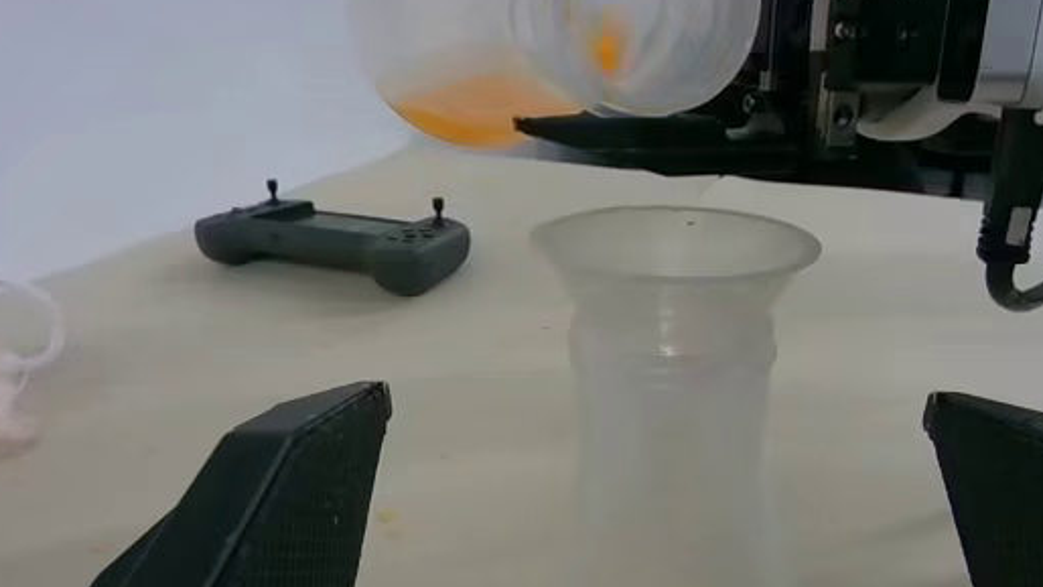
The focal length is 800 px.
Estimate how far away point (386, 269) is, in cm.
55.1
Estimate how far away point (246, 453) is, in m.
0.07
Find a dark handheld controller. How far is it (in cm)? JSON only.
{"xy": [402, 254], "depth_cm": 54.6}
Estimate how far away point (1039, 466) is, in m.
0.08
